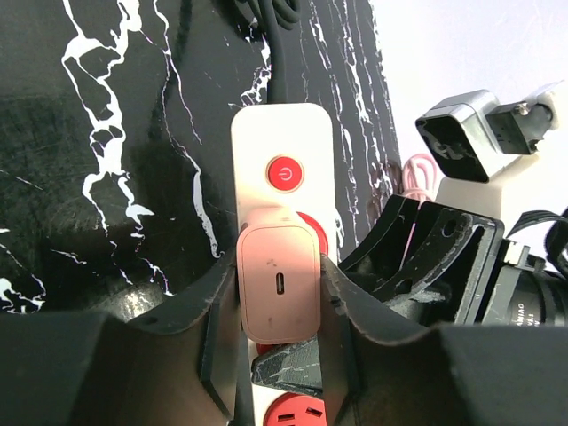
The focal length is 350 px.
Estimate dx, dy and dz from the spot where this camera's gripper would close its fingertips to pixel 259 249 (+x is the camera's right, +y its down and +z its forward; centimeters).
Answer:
(-0.7, -0.8, -2.8)

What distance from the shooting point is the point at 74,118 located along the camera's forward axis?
0.454 feet

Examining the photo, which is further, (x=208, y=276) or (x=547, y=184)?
(x=547, y=184)

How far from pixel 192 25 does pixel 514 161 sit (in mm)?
183

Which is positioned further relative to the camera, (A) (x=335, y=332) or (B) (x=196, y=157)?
(B) (x=196, y=157)

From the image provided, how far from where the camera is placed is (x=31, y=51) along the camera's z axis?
12.8cm

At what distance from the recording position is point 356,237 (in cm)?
34.0

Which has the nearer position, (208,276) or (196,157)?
(208,276)

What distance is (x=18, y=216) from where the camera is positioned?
4.77 inches

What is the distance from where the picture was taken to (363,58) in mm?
386

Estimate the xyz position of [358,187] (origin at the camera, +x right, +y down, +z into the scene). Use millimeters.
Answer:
(75, -29, 353)

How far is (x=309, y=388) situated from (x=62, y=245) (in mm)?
122

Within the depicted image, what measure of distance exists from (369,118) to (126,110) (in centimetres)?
29.4

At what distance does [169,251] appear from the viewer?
17.0 centimetres

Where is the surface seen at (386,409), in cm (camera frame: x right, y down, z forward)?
(1.8, 3.4, 6.0)

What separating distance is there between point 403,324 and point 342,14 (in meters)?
0.357

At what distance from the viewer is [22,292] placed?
0.121m

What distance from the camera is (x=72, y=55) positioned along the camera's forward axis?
0.456ft

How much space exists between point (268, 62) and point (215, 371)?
0.719ft

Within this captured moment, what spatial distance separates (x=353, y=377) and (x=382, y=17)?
0.490m

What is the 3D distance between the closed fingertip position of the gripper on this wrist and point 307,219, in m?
0.022

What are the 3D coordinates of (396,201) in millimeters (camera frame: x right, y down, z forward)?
(66, -9, 207)

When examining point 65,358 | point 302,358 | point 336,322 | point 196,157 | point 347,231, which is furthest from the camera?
point 347,231

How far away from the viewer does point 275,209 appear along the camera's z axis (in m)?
0.151

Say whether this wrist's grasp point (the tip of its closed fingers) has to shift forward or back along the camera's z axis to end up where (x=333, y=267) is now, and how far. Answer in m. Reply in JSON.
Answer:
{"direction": "back", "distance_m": 0.028}

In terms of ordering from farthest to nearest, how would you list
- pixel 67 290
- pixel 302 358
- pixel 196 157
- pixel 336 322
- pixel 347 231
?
pixel 347 231
pixel 196 157
pixel 302 358
pixel 67 290
pixel 336 322

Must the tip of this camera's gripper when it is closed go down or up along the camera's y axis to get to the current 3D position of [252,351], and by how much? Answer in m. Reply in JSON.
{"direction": "down", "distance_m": 0.045}
